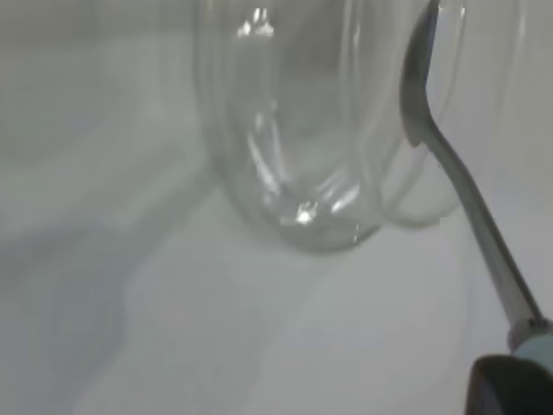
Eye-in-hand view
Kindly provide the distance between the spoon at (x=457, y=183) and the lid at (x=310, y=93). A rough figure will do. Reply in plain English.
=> The estimated distance from the lid at (x=310, y=93) to the spoon at (x=457, y=183) is 9 cm.
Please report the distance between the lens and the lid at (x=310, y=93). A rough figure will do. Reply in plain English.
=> Seen from the camera, the lid at (x=310, y=93) lies at a depth of 21 cm.
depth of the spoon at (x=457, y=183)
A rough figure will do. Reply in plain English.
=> Relative to the camera, the spoon at (x=457, y=183) sits at a depth of 29 cm.
